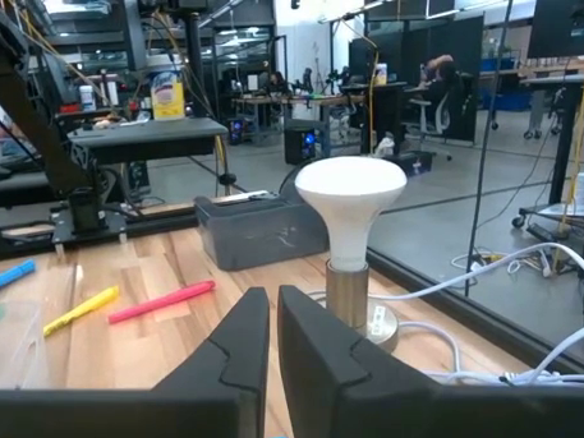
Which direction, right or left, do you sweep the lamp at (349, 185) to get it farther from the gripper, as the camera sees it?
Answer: right
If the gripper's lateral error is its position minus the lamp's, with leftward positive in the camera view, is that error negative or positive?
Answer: positive
